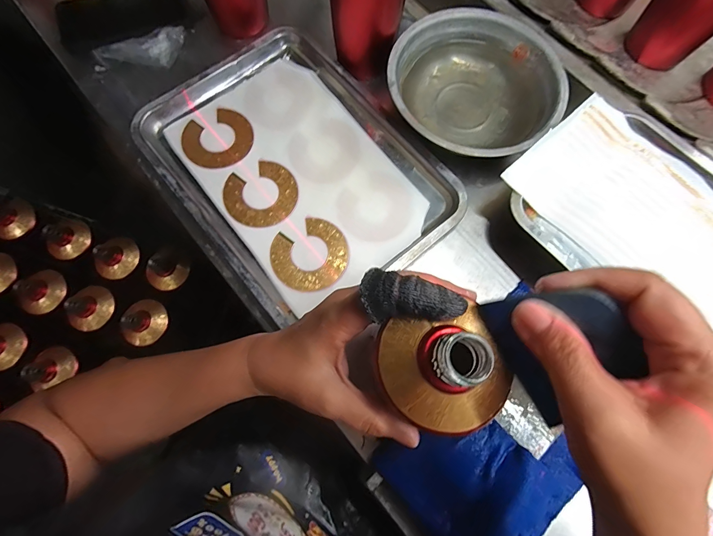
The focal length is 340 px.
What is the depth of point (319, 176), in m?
0.39
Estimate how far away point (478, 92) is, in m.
0.38
